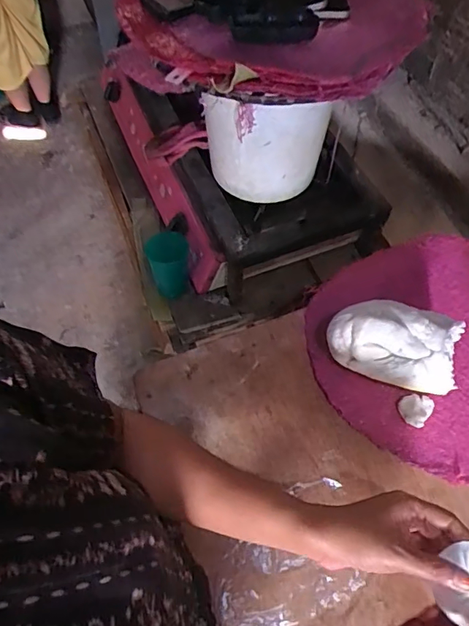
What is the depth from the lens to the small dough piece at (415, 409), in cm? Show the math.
Opposite edges: (397, 407), (434, 407)
Real size across the view: about 4.5 cm
Apparent size = 434 - 397 = 37 px
Focal length: about 460 px
Distance from the camera = focal length * real size / apparent size = 460 * 4.5 / 37 = 55.9 cm
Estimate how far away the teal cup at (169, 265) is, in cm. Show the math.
Opposite edges: (160, 231), (181, 295)
Real size across the view: about 12.5 cm
Apparent size = sqrt((181 - 160)^2 + (295 - 231)^2) = 67 px
Distance from the camera = focal length * real size / apparent size = 460 * 12.5 / 67 = 85.8 cm
